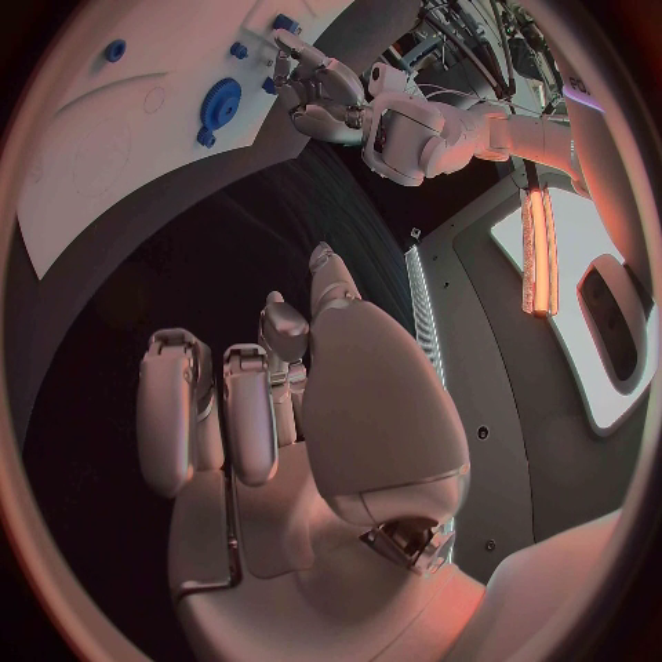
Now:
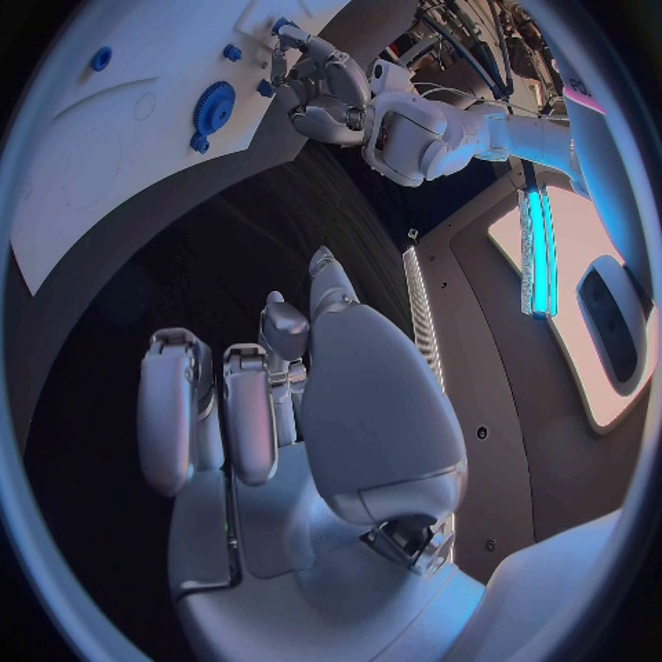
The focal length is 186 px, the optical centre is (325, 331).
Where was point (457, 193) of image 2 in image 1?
[459, 193]
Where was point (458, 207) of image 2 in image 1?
[461, 207]
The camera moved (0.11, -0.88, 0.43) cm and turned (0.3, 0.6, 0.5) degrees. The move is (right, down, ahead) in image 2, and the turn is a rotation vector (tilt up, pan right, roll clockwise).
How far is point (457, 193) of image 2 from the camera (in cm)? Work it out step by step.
Same point in image 1: (459, 193)
Lens distortion: too large to triangulate
Estimated depth ≈ 206.5 cm
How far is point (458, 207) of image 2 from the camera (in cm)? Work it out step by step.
Same point in image 1: (461, 207)
Lens distortion: too large to triangulate
Estimated depth ≈ 219.6 cm
